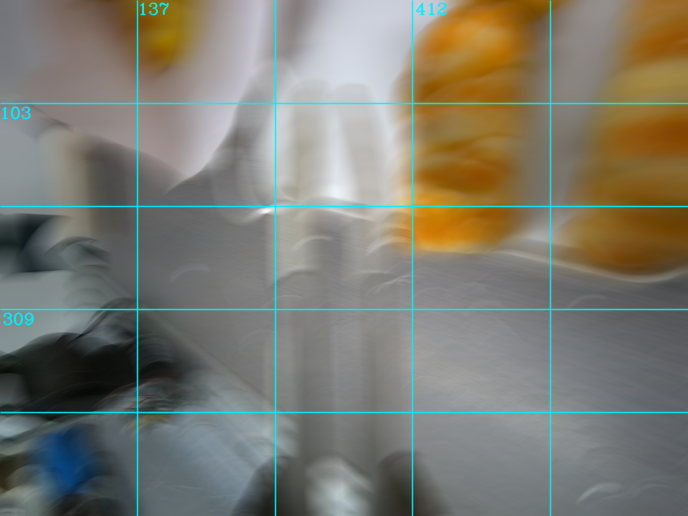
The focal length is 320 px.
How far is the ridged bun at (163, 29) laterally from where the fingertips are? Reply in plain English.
Roughly 15.4 cm to the left for the ridged bun at (163, 29).
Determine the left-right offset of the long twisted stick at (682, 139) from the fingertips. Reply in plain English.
Just about 13.2 cm to the right.
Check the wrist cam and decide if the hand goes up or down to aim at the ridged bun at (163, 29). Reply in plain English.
Up from the camera's view.
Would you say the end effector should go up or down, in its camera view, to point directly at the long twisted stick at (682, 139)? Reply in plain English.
It's up.
